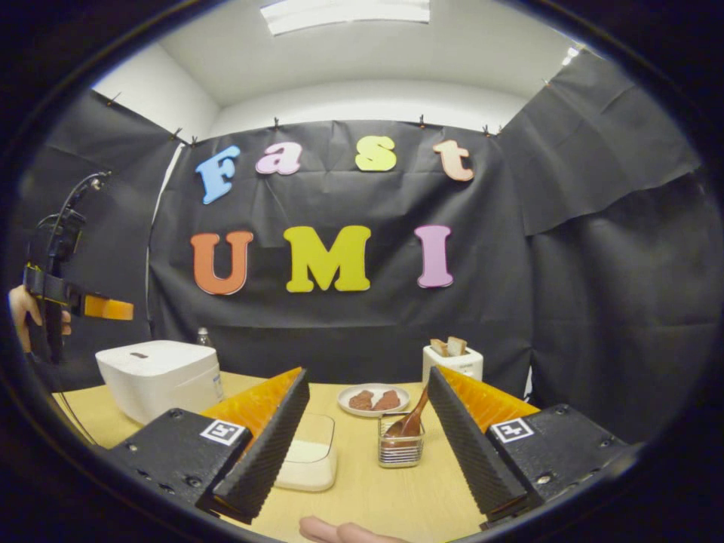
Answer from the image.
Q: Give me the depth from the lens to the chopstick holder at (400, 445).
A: 0.304 meters
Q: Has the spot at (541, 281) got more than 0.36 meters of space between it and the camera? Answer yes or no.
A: yes
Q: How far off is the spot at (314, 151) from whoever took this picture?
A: 1.068 meters
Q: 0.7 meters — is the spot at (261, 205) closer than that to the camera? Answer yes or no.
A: no
